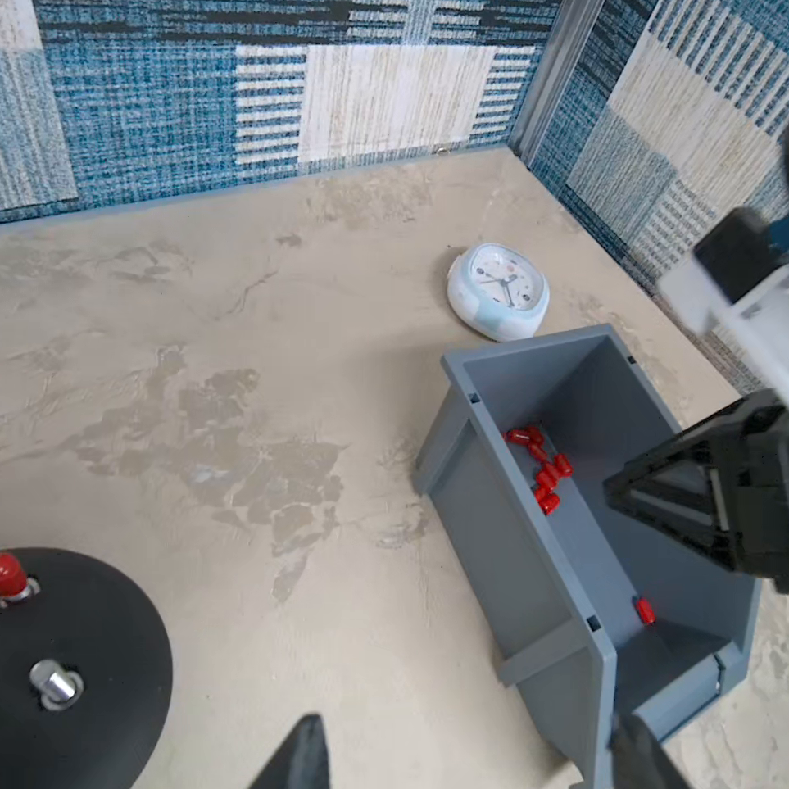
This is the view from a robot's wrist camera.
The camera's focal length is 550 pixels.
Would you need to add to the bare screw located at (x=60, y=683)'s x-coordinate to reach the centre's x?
yes

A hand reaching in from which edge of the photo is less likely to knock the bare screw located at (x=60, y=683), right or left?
right

